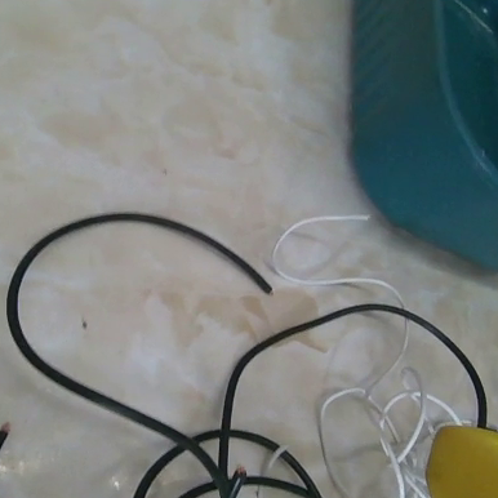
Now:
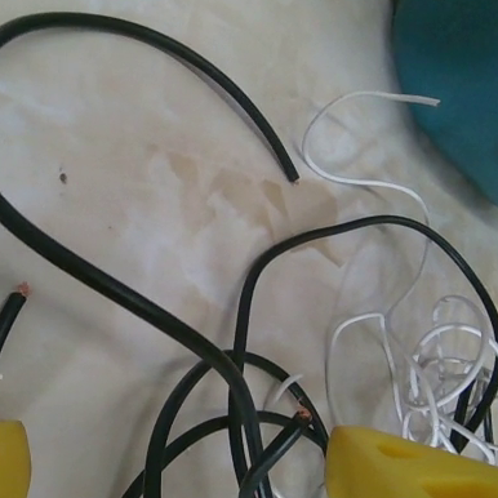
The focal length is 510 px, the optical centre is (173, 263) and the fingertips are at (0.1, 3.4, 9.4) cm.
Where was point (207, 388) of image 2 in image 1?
[194, 461]
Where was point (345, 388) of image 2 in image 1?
[343, 453]
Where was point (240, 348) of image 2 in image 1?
[224, 428]
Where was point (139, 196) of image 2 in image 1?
[140, 327]
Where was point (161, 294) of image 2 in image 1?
[164, 394]
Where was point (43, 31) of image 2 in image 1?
[65, 235]
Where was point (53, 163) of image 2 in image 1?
[77, 316]
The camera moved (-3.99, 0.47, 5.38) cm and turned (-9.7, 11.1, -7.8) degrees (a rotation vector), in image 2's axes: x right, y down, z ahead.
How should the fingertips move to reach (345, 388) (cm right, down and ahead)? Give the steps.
Same point in image 1: (343, 453)
Lens distortion: small
With the camera's turn undone = (343, 453) rotated by (9.7, -11.1, 7.8) degrees = (214, 367)
Shift in x = 214 - 345 = -131 px
Pixels from centre = 214 - 173 = 41 px
Depth = (focal length · move right - pixels from centre · move ahead) / shift = (510 · (-3.99) - 41 · 5.38) / (-131) = (-2034.9 - 220.58) / (-131) = -2255.48 / (-131) = 17.2 cm
Right of the camera = (x - centre x) · depth / focal length = (345 - 173) · 17.2 / 510 = 5.8 cm
Down from the camera = (y - centre y) · depth / focal length = (388 - 263) · 17.2 / 510 = 4.2 cm
Offset = (right, down, depth) - fingertips = (5.8, 4.2, 17.2) - (0.1, 3.4, 9.4) = (5.7, 0.8, 7.8) cm
If I closed now, would that point be between the fingertips? no
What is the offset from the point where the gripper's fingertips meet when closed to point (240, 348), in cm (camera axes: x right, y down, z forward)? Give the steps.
Same point in image 1: (224, 428)
Lens distortion: small
With the camera's turn undone = (224, 428) rotated by (9.7, -11.1, 7.8) degrees = (109, 336)
Shift in x = 109 - 240 = -131 px
Pixels from centre = 109 - 173 = -64 px
Depth = (focal length · move right - pixels from centre · move ahead) / shift = (510 · (-3.99) - (-64) · 5.38) / (-131) = (-2034.9 - (-344.32)) / (-131) = -1690.58 / (-131) = 12.9 cm
Right of the camera = (x - centre x) · depth / focal length = (240 - 173) · 12.9 / 510 = 1.7 cm
Down from the camera = (y - centre y) · depth / focal length = (348 - 263) · 12.9 / 510 = 2.1 cm
Offset = (right, down, depth) - fingertips = (1.7, 2.1, 12.9) - (0.1, 3.4, 9.4) = (1.6, -1.3, 3.5) cm
If I closed now, would that point be between the fingertips? no
